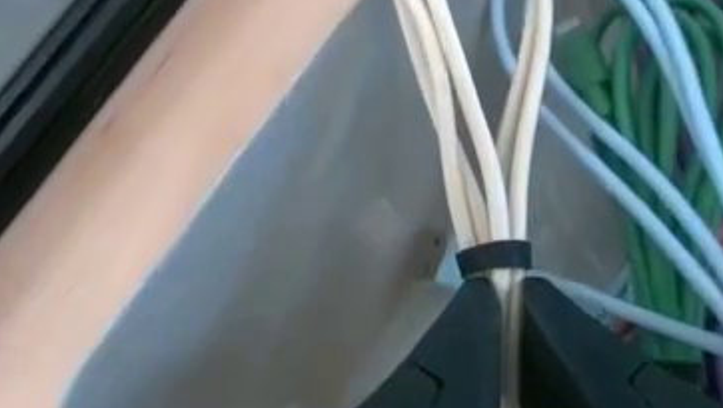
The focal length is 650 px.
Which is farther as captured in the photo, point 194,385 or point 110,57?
point 110,57

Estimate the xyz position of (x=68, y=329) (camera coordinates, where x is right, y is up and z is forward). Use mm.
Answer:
(-95, -41, 228)

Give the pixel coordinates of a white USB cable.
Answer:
(456, 135)

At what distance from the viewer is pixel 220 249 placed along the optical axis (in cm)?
14.7

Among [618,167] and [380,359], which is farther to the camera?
[380,359]

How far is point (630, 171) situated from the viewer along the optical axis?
126mm

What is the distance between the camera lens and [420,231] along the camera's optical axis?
7.33 inches

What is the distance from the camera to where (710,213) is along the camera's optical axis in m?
0.118

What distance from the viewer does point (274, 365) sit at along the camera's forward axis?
0.565ft

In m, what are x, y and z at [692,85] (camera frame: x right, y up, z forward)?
(0.063, 0.023, 0.116)

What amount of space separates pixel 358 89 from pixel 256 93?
98 millimetres

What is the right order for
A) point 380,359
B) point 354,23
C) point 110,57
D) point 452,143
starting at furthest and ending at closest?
point 110,57
point 380,359
point 354,23
point 452,143

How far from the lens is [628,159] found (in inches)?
4.87

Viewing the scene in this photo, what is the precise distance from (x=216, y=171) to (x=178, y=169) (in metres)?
0.016

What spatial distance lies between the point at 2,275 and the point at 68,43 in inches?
3.56

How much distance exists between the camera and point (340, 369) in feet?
0.595

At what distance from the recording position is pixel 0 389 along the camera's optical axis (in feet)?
0.748

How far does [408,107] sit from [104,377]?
0.089m

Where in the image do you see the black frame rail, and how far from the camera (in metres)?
(48, 115), 0.262 metres
